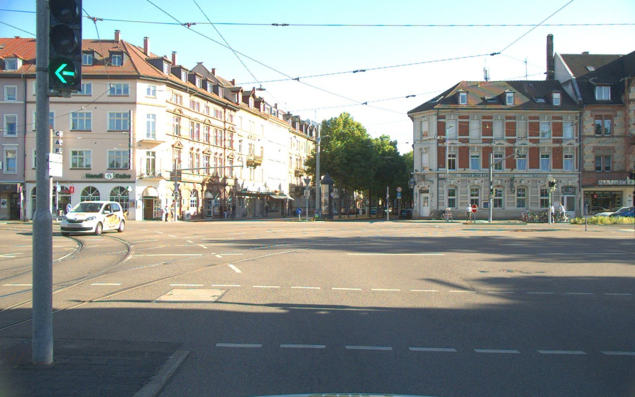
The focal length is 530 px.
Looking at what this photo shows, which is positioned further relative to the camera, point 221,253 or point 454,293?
point 221,253

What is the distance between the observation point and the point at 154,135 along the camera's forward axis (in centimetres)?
5716

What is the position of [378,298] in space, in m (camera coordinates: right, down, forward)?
(0.88, 1.56, 8.45)

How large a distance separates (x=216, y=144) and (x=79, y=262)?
192 feet

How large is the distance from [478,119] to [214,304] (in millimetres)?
53334

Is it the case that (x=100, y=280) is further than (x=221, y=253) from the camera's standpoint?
No

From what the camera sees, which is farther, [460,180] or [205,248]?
[460,180]

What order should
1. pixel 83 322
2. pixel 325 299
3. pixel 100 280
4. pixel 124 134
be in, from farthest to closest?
pixel 124 134 > pixel 100 280 > pixel 325 299 > pixel 83 322

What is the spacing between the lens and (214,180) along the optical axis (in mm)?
68037

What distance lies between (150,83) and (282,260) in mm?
48098

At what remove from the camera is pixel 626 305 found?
8339mm

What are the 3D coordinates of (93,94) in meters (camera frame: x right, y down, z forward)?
(-23.93, -9.99, 55.81)

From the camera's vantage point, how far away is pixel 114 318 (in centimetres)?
655

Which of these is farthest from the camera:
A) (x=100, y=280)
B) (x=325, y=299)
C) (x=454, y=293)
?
(x=100, y=280)

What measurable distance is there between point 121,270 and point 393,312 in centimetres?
666

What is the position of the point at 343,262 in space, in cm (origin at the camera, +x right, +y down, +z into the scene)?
(50, 158, 1316)

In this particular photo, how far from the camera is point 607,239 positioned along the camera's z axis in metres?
21.7

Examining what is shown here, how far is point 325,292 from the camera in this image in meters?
8.93

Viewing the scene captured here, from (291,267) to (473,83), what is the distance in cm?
5445

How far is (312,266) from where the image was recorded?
1226 centimetres

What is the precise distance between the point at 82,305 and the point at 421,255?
392 inches

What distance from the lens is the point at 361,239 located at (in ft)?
68.7

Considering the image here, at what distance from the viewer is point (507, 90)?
57193 mm
